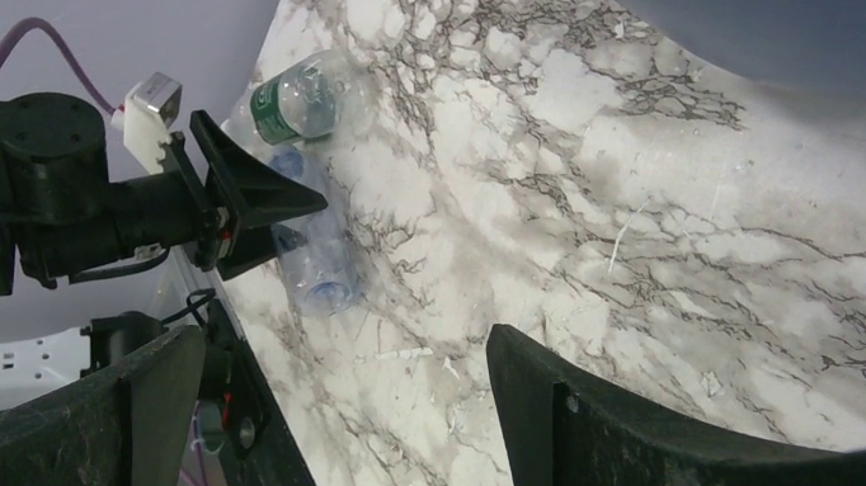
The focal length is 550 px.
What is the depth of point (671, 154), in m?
0.27
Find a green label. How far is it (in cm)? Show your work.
Location: (274, 131)
Edges: (262, 85), (281, 143)
Apparent size = sqrt((281 - 262)^2 + (143 - 85)^2) = 61 px
Real size: about 5.4 cm
Distance = focal length * real size / apparent size = 550 * 5.4 / 61 = 48.7 cm
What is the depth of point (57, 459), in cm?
7.9
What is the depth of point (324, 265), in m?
0.42
